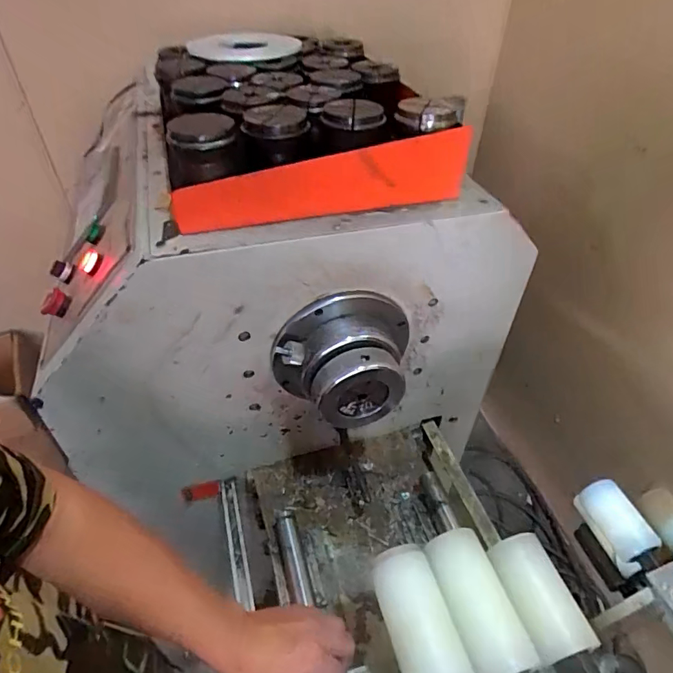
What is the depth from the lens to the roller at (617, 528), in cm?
38.8
